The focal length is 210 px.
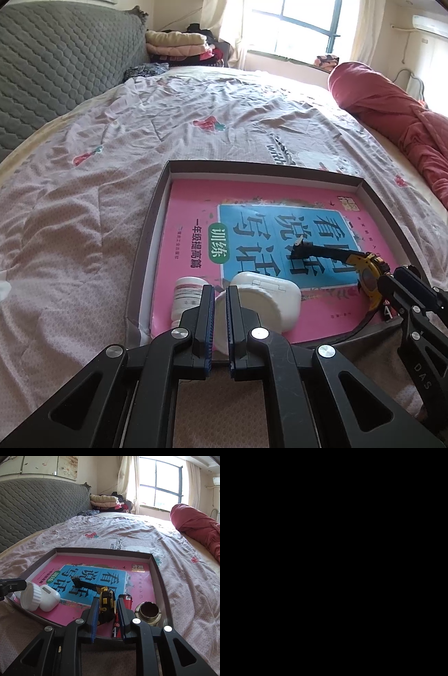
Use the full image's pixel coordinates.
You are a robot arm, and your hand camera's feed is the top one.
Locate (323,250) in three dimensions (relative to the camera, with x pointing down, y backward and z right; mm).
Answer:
(24, -187, 95)

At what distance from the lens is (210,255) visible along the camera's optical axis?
0.198 metres

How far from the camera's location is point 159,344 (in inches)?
2.51

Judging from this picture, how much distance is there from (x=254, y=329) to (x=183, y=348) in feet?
0.093

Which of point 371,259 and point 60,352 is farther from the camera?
point 371,259

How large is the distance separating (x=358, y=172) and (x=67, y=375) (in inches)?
21.34

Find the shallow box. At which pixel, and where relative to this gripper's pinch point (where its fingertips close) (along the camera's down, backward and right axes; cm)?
[153,220], offset (-4.5, -6.9, -6.6)

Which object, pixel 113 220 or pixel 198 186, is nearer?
pixel 113 220

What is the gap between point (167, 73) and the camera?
1.033 meters

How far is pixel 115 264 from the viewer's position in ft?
0.602

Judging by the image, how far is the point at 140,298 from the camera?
0.145 meters

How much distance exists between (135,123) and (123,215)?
29.8cm

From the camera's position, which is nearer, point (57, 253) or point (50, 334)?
point (50, 334)

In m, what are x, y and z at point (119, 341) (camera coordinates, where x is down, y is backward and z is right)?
(0.090, -0.133, -0.081)

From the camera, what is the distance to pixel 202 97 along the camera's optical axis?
55.4cm

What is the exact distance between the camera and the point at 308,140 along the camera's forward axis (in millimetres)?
448

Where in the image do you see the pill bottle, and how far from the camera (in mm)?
[186,293], 140 mm

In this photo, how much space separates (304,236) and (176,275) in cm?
14.3

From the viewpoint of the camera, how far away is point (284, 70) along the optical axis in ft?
7.048
